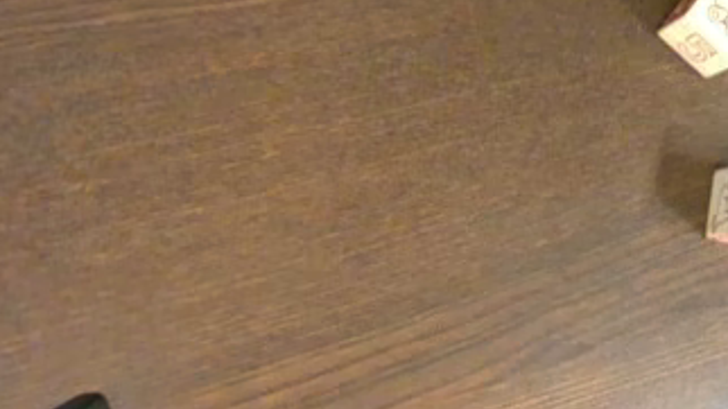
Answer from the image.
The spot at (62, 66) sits 11.6 inches from the camera.
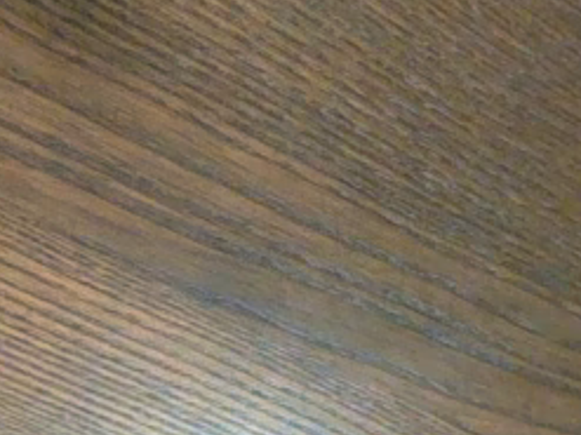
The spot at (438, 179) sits 6.3 inches from the camera.
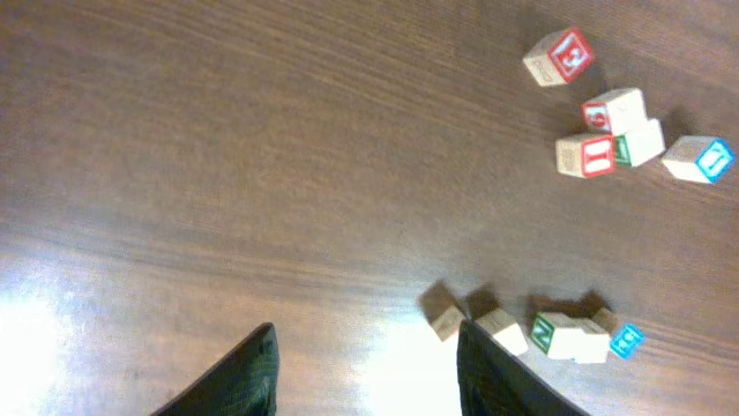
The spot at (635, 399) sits 16.6 inches from the camera.
